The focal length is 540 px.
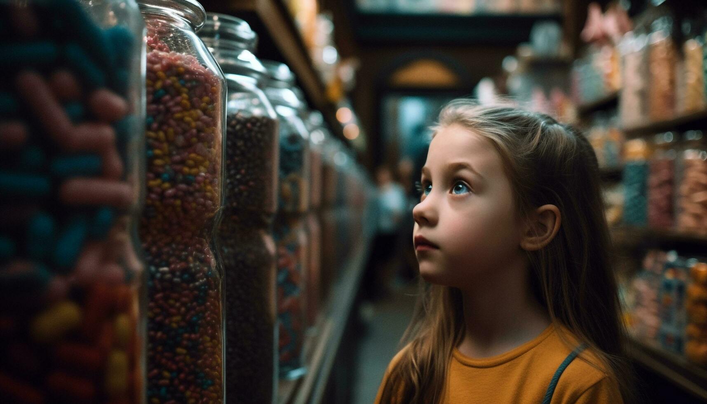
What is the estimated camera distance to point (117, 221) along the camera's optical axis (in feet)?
1.18

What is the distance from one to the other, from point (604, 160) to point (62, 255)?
9.08 ft

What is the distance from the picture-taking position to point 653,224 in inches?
78.8

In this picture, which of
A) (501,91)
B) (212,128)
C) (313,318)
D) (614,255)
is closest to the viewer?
(212,128)

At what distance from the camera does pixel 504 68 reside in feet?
16.6

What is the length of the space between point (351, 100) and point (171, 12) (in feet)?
18.7

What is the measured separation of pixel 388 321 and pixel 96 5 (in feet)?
13.1

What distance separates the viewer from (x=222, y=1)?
982 millimetres

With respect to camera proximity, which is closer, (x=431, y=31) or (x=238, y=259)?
(x=238, y=259)

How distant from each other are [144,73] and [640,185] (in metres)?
2.15

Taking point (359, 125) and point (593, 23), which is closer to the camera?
point (593, 23)

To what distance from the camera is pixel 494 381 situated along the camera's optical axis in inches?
25.9

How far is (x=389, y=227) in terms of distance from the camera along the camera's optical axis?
219 inches

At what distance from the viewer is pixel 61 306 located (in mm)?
305

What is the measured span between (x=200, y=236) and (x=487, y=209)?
338 mm

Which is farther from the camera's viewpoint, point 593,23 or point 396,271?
point 396,271

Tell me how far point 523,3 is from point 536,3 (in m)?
0.15

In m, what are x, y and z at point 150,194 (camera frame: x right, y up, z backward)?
(-0.18, 0.01, -0.49)

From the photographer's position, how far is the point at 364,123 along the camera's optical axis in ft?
22.4

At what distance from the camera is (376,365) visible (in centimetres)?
302

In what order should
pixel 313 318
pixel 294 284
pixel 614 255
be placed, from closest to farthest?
pixel 614 255 < pixel 294 284 < pixel 313 318

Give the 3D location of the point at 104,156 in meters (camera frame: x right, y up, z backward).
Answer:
(-0.15, 0.03, -0.33)

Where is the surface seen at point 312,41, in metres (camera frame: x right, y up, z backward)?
(-0.17, 0.67, -2.24)
